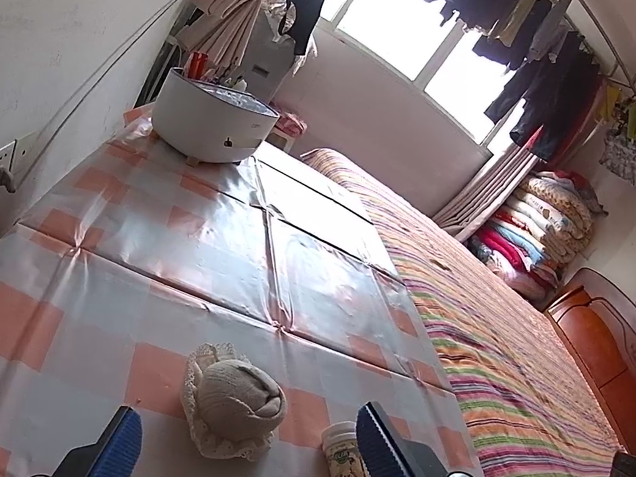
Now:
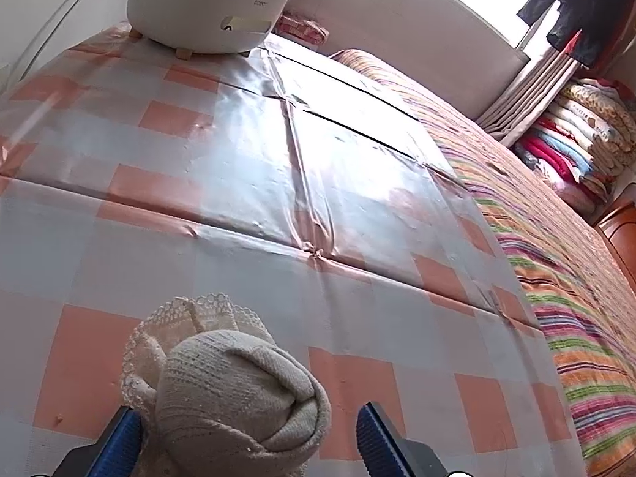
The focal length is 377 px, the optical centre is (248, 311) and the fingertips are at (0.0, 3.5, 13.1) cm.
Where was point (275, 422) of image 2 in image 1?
[260, 402]
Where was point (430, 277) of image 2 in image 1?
[359, 350]
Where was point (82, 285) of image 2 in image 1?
[145, 330]
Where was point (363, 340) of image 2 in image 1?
[307, 382]
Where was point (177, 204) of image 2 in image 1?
[196, 288]
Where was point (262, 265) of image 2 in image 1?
[247, 332]
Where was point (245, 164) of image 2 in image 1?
[236, 263]
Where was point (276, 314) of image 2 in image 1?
[255, 361]
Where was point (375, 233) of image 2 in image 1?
[321, 318]
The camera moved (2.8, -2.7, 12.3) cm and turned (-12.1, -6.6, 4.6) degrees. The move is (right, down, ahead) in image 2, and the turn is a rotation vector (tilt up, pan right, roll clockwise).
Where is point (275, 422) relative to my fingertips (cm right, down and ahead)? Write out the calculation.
Match in image 1: (260, 402)
Lens distortion: small
Corrected for the turn = (260, 402) rotated by (12.1, 6.6, -4.6) degrees = (307, 318)
Parallax in y = 318 - 422 = -104 px
Pixels from centre = 318 - 311 = 7 px
Depth = (focal length × move down - pixels from centre × move ahead) / parallax = (377 × (-2.7) - 7 × 12.3) / (-104) = (-1017.9 - 86.1) / (-104) = -1104 / (-104) = 10.6 cm
Right of the camera ≈ 0.8 cm
Down from the camera ≈ 3.3 cm
From the fingertips = (right, down, depth) - fingertips = (0.8, 3.3, 10.6) - (0.0, 3.5, 13.1) = (0.8, -0.2, -2.5) cm
Is that point where the fingertips would close? yes
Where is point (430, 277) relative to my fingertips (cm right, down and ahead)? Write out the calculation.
Match in image 1: (359, 350)
Lens distortion: too large to triangulate
Estimated depth ≈ 26.9 cm
Right of the camera ≈ 14.2 cm
Down from the camera ≈ -2.6 cm
From the fingertips = (right, down, depth) - fingertips = (14.2, -2.6, 26.9) - (0.0, 3.5, 13.1) = (14.2, -6.1, 13.8) cm
Is that point where the fingertips would close? no
